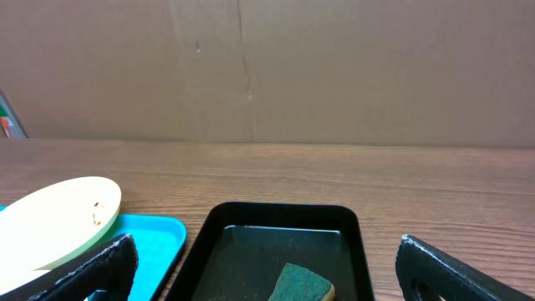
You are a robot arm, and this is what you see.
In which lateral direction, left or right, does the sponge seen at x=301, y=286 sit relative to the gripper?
Pretty sure it's right.
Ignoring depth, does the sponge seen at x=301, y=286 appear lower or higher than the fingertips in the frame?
The sponge seen at x=301, y=286 is lower in the frame.
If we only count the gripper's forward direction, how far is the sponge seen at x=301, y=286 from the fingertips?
10.8cm.
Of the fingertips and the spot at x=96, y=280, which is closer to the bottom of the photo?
The spot at x=96, y=280 is closer to the bottom edge than the fingertips.
